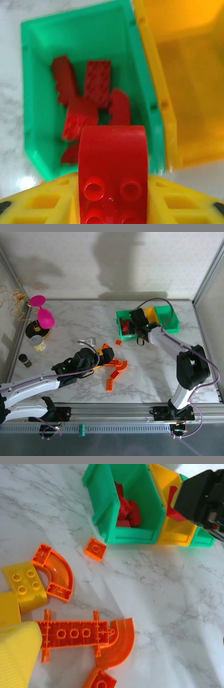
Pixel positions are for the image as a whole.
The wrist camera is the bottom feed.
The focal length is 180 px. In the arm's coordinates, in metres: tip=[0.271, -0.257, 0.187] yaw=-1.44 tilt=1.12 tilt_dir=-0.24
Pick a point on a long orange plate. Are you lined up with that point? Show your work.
Long orange plate: at (75, 634)
Going straight down, the gripper lands at: (51, 651)
Error right in the image ~ 0.026 m
Error up in the image ~ 0.021 m
Image right, in the arm's axes = (cos(yaw), sin(yaw)) = (cos(-1.44), sin(-1.44)) = (0.130, -0.991)
Image up, in the arm's axes = (-sin(yaw), cos(yaw)) = (0.991, 0.130)
Move = error right * image right + error up * image up = 0.026 * (0.130, -0.991) + 0.021 * (0.991, 0.130) = (0.024, -0.023) m
New position = tip + move = (0.271, -0.257) + (0.024, -0.023) = (0.295, -0.280) m
Distance to move = sqrt(0.024**2 + (-0.023)**2) = 0.033 m
Lined up (within 0.02 m)? 0.033 >= 0.02, so no
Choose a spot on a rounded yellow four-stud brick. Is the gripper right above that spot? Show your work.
Rounded yellow four-stud brick: at (26, 583)
Going straight down, the gripper lands at: (51, 651)
Error right in the image ~ -0.044 m
Error up in the image ~ 0.073 m
Image right, in the arm's axes = (cos(yaw), sin(yaw)) = (cos(-1.44), sin(-1.44)) = (0.130, -0.991)
Image up, in the arm's axes = (-sin(yaw), cos(yaw)) = (0.991, 0.130)
Move = error right * image right + error up * image up = -0.044 * (0.130, -0.991) + 0.073 * (0.991, 0.130) = (0.067, 0.053) m
New position = tip + move = (0.271, -0.257) + (0.067, 0.053) = (0.338, -0.204) m
Distance to move = sqrt(0.067**2 + 0.053**2) = 0.085 m
Lined up (within 0.02 m)? 0.085 >= 0.02, so no
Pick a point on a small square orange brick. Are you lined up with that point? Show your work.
Small square orange brick: at (95, 549)
Going straight down, the gripper lands at: (51, 651)
Error right in the image ~ 0.042 m
Error up in the image ~ 0.165 m
Image right, in the arm's axes = (cos(yaw), sin(yaw)) = (cos(-1.44), sin(-1.44)) = (0.130, -0.991)
Image up, in the arm's axes = (-sin(yaw), cos(yaw)) = (0.991, 0.130)
Move = error right * image right + error up * image up = 0.042 * (0.130, -0.991) + 0.165 * (0.991, 0.130) = (0.169, -0.020) m
New position = tip + move = (0.271, -0.257) + (0.169, -0.020) = (0.440, -0.277) m
Distance to move = sqrt(0.169**2 + (-0.020)**2) = 0.170 m
Lined up (within 0.02 m)? 0.170 >= 0.02, so no
